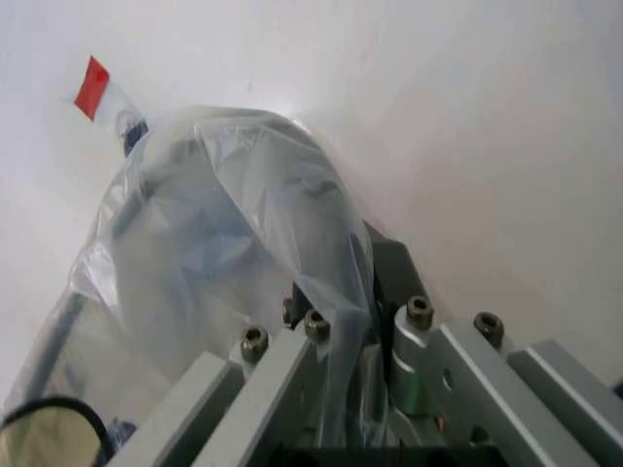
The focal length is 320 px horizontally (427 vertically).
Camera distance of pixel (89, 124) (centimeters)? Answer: Approximately 37.3 centimeters.
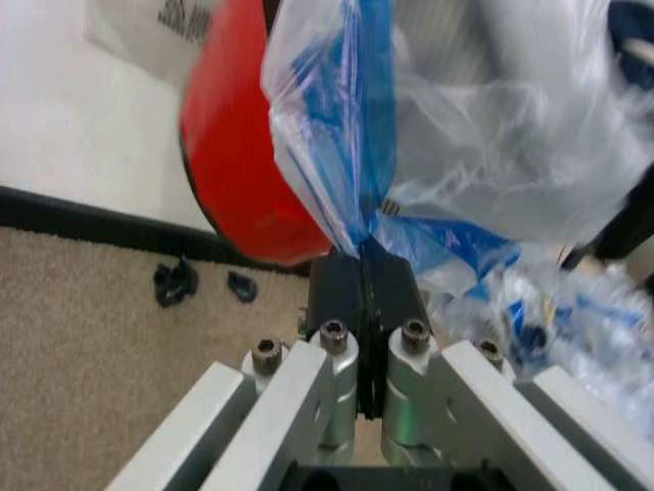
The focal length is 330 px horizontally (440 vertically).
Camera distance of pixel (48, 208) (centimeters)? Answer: Approximately 45.3 centimeters.
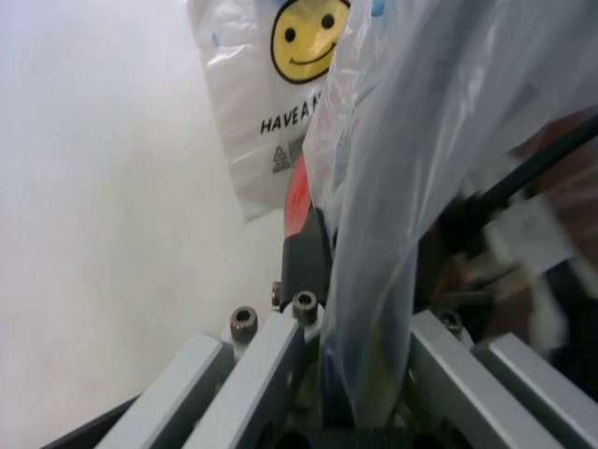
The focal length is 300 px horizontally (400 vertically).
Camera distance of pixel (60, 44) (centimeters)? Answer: Approximately 35.6 centimeters.
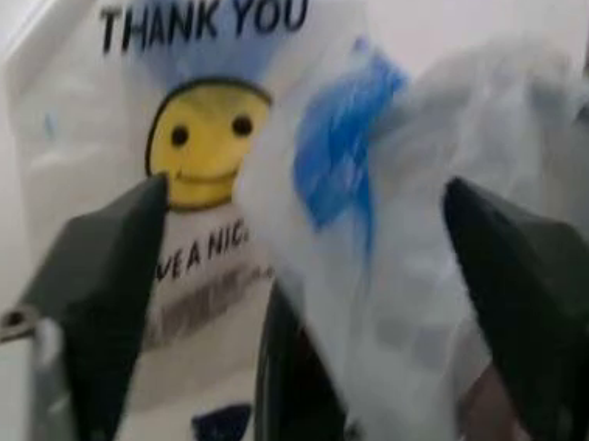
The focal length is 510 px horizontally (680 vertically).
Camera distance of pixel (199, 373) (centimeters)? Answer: Approximately 48.7 centimeters.
